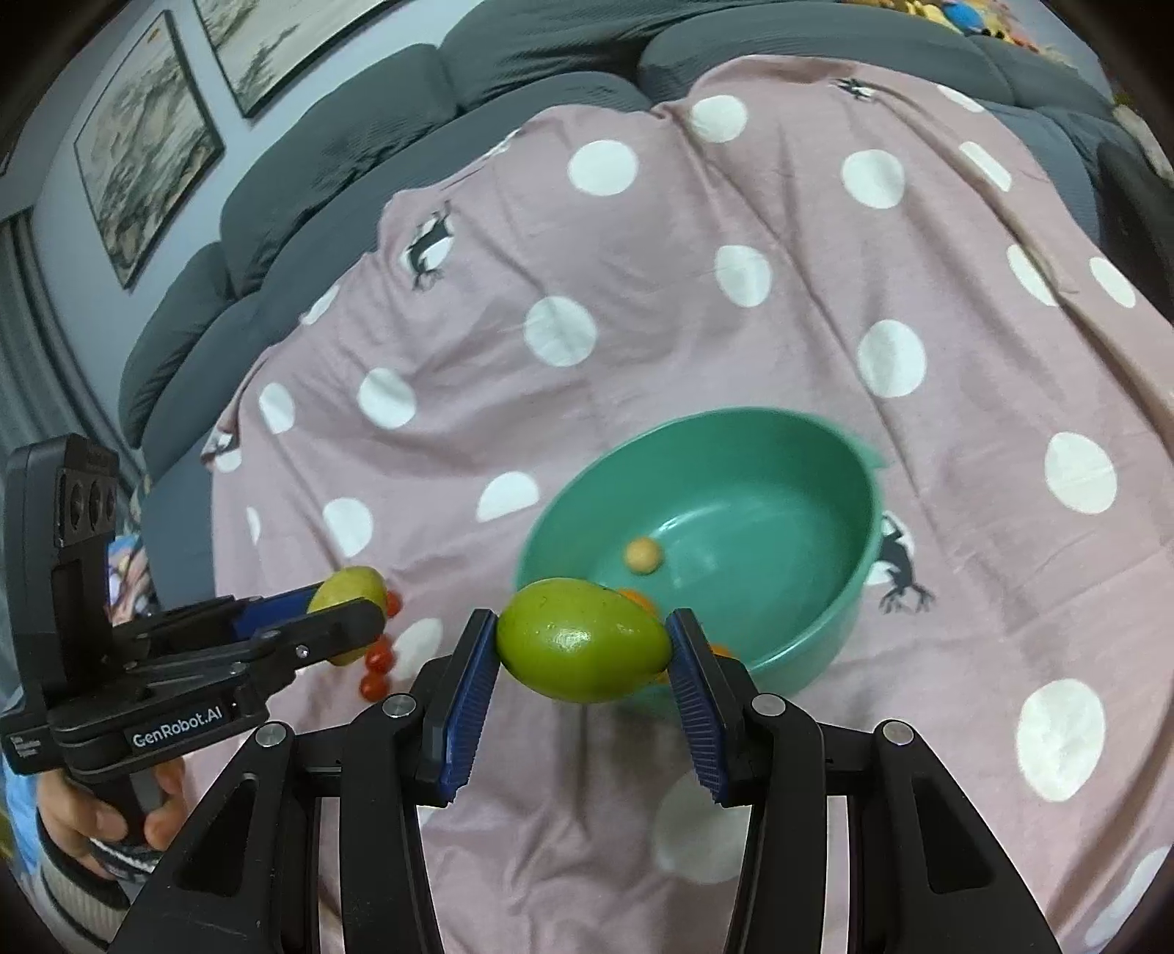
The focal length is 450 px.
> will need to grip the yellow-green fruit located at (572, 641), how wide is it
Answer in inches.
~1.2 in
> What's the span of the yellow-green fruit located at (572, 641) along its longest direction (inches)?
~1.7 in
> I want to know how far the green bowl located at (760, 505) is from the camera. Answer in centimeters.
~30.6 cm
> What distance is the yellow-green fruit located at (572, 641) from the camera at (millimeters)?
~103 mm
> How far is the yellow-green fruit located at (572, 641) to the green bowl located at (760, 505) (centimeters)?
~24.3 cm
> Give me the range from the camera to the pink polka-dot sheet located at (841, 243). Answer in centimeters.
~32.1 cm
